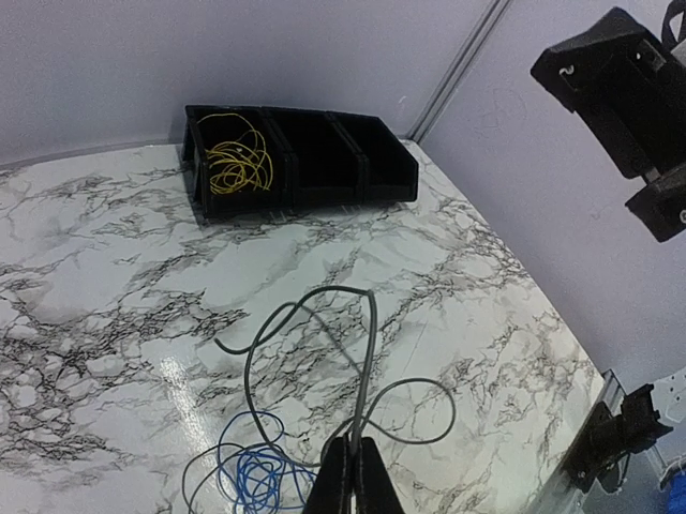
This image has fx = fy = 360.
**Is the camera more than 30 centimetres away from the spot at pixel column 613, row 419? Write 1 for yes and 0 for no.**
1

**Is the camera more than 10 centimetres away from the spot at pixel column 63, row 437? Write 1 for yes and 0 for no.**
1

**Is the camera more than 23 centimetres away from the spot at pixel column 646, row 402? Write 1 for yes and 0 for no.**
1

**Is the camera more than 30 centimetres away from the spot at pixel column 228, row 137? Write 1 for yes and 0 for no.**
1

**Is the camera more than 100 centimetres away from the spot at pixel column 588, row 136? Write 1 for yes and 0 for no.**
0

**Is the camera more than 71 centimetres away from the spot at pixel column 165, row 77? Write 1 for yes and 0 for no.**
0

